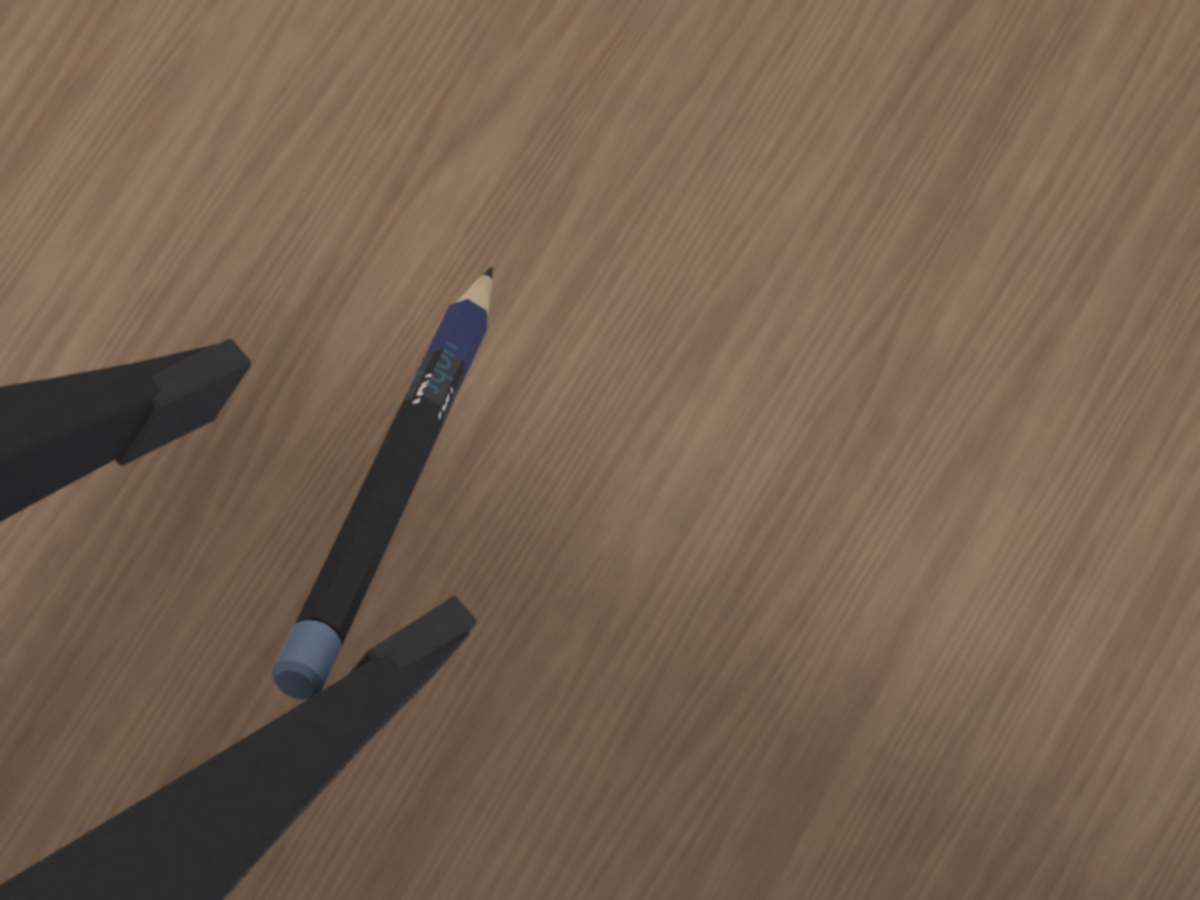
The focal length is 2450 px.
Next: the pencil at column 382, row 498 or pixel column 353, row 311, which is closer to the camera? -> pencil at column 382, row 498
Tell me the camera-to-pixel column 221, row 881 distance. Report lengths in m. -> 0.31
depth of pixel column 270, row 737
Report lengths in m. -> 0.33
